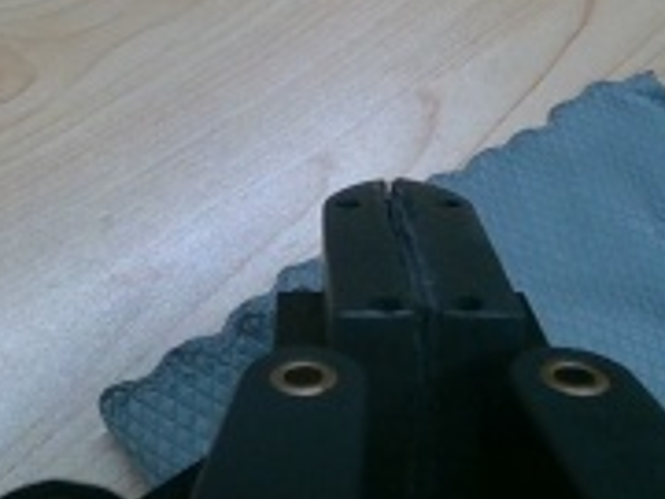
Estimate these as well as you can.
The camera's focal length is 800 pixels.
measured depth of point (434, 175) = 7 inches
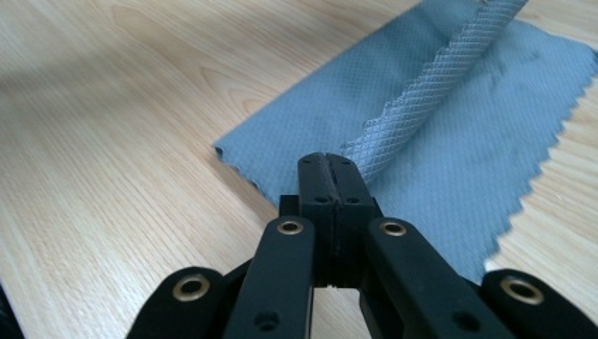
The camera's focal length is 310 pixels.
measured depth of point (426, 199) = 5 inches
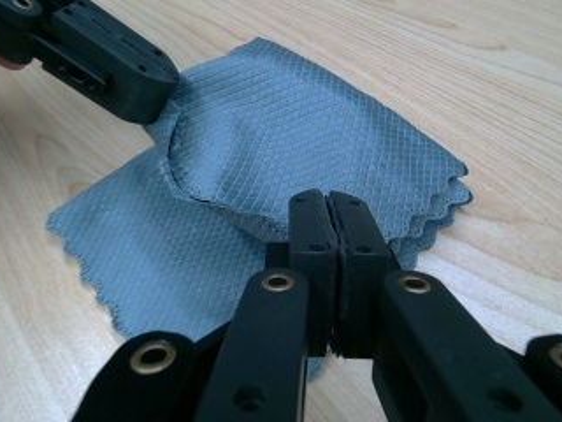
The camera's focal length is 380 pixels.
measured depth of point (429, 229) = 6 inches
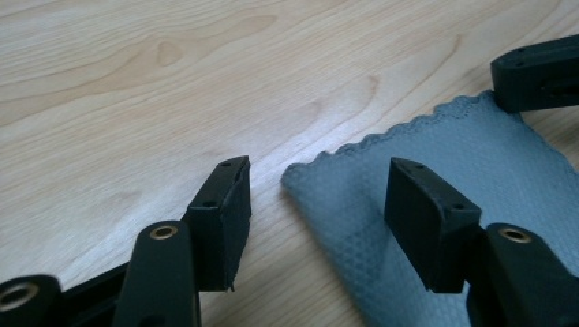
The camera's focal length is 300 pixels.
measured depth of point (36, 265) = 4 inches
